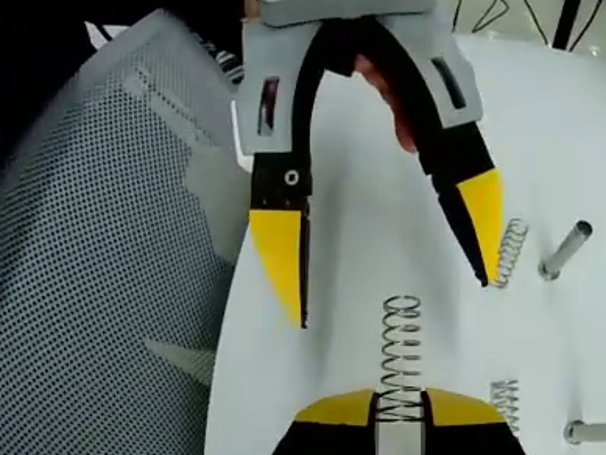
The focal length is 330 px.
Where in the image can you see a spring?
[402, 349]

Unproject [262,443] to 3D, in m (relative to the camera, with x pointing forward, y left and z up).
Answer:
(0.174, 0.033, -0.131)

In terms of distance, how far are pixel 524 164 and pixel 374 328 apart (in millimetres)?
192

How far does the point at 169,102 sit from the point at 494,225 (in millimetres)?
244

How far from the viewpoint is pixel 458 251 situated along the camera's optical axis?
20.9cm

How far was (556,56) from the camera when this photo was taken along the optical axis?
323 millimetres

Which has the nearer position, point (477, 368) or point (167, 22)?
point (477, 368)

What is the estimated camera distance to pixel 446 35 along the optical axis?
12.0cm

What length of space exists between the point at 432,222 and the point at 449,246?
24mm

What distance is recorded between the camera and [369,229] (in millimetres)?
237

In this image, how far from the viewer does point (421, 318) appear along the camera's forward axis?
0.191m

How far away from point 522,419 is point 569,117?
1.019ft

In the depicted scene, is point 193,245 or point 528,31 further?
point 528,31

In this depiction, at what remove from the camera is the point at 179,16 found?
0.226 m

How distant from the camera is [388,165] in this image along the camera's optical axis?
0.266 meters

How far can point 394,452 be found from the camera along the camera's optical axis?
0.151m

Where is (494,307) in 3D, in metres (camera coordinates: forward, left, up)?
(0.181, -0.121, -0.052)

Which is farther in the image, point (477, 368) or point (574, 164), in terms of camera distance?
point (574, 164)
